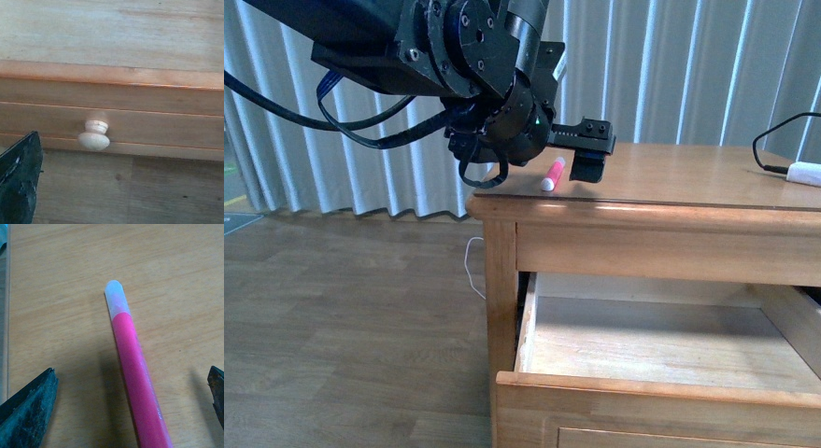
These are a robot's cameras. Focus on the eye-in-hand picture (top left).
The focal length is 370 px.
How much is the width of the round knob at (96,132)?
2 cm
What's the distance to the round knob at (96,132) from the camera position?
29 cm
